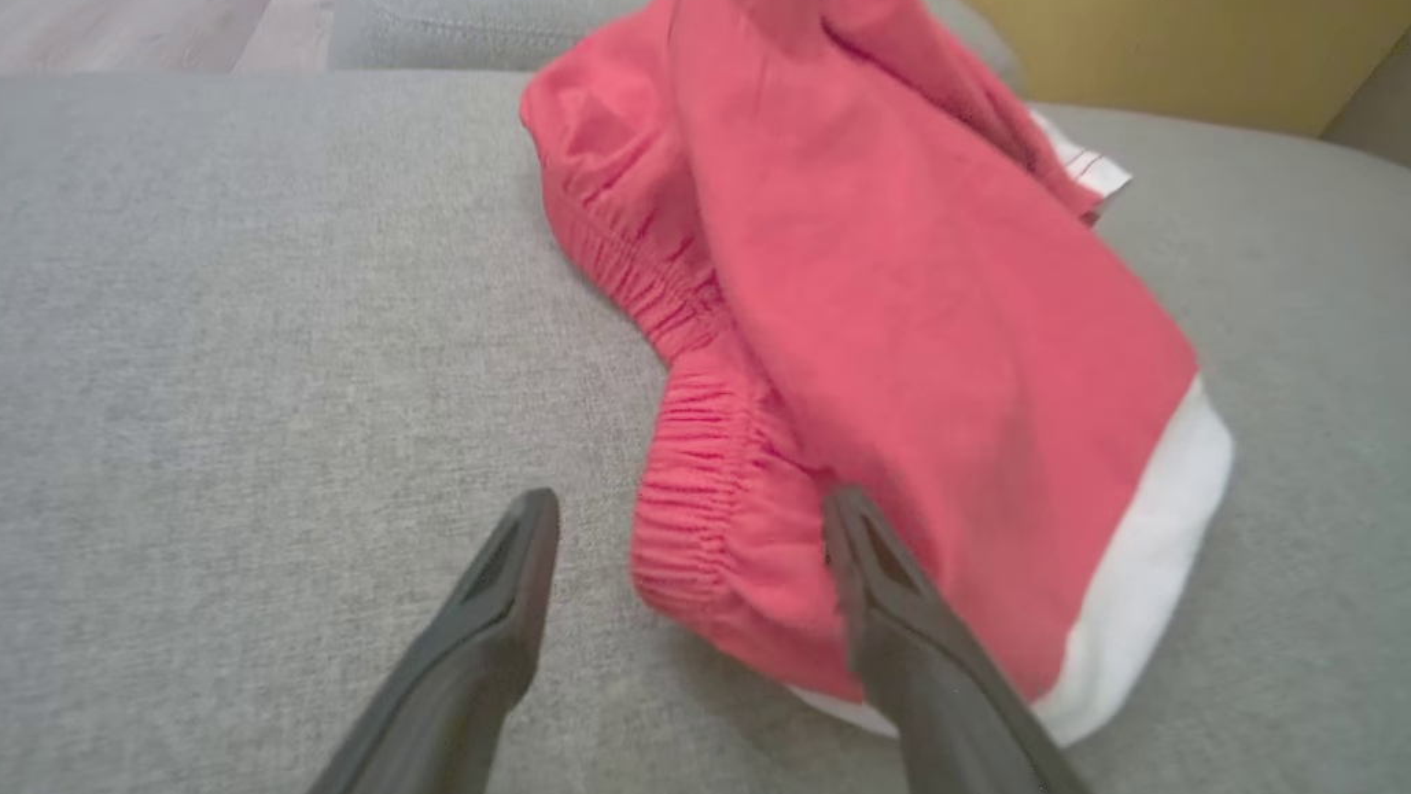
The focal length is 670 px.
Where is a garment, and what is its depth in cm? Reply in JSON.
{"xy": [817, 203], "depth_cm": 13.7}
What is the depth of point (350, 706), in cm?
11.1
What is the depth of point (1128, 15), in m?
0.521
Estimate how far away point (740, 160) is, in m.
0.138
